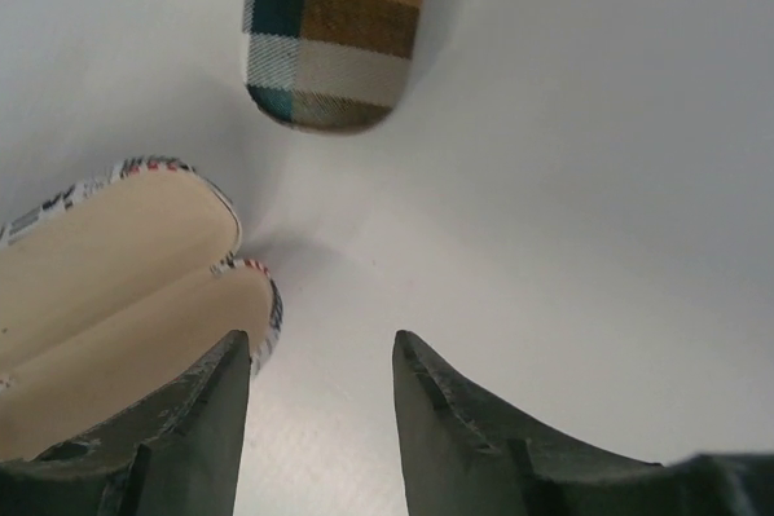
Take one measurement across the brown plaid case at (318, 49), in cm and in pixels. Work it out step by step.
Real span ≈ 5.6 cm
Opposite edges: (245, 49), (412, 49)
Span in the image = 412 - 245 = 167 px
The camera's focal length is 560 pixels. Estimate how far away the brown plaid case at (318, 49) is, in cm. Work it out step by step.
Distance = focal length * real span / span in the image = 560 * 5.6 / 167 = 18.8 cm
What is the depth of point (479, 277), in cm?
22.1
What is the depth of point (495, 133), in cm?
21.2
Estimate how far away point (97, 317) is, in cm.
24.0
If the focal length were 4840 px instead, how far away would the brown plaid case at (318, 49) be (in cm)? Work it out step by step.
Distance = focal length * real span / span in the image = 4840 * 5.6 / 167 = 162.3 cm
